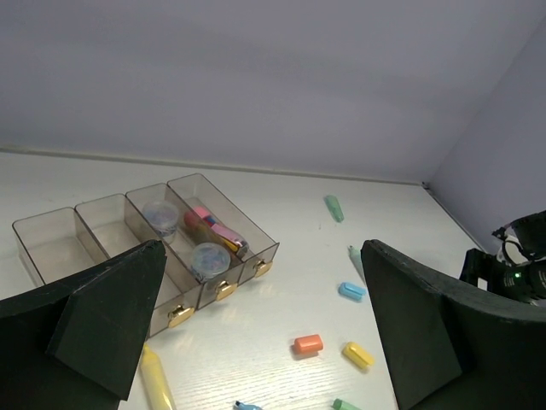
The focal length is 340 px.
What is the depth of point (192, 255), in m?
0.512
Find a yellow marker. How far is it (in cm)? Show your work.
Pixel: (158, 390)
Edge pixels: (144, 382), (164, 375)
Size in pixels = sqrt((164 - 144)^2 + (382 - 375)^2) = 21 px
Real size ≈ 2.4 cm
Depth = focal length * real size / size in pixels = 340 * 2.4 / 21 = 38.9 cm
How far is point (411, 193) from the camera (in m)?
0.981
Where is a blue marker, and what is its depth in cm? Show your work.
Pixel: (347, 289)
Edge pixels: (339, 286), (363, 296)
Size in pixels = sqrt((363 - 339)^2 + (296 - 286)^2) = 26 px
Real size ≈ 4.5 cm
Depth = focal length * real size / size in pixels = 340 * 4.5 / 26 = 58.8 cm
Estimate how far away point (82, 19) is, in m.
0.563
